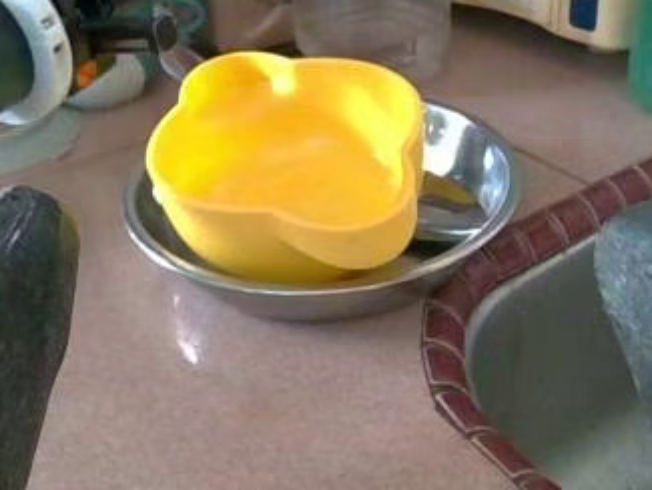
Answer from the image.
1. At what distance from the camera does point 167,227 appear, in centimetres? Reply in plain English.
Along the camera's viewing axis, point 167,227 is 32.5 cm out.
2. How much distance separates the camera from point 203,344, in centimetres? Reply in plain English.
The camera is separated from point 203,344 by 30.4 cm.
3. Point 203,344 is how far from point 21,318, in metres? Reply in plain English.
In the real scene, point 21,318 and point 203,344 are separated by 0.227 m, point to point.
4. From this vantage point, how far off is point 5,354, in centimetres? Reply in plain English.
Along the camera's viewing axis, point 5,354 is 7.5 cm out.
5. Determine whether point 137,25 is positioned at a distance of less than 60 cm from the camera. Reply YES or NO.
YES
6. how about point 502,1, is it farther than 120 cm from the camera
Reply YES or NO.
NO
